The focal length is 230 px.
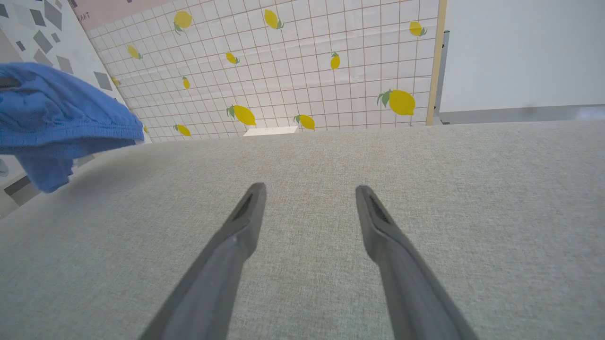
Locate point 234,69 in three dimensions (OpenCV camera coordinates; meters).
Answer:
(-0.242, -0.354, 0.826)

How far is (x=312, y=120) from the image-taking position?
87.1cm

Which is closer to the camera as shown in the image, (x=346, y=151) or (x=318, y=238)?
(x=318, y=238)

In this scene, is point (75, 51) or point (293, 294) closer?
point (293, 294)

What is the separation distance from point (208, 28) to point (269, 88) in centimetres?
27.3

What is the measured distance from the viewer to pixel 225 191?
0.834 ft

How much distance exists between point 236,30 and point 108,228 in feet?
2.349

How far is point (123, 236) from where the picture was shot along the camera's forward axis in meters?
0.227

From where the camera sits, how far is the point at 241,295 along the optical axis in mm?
155

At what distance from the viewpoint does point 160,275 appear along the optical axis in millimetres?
181

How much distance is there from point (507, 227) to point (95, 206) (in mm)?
423

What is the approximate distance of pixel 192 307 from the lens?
0.187 feet

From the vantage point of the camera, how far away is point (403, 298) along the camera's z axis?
0.205 ft

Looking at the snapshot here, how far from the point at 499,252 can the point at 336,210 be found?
0.112 metres

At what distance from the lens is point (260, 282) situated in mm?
160

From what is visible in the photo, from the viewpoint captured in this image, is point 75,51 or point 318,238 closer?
point 318,238

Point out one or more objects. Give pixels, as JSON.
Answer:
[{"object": "garment", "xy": [57, 108]}]

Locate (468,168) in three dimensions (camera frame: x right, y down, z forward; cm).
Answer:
(15.4, -0.1, 21.6)
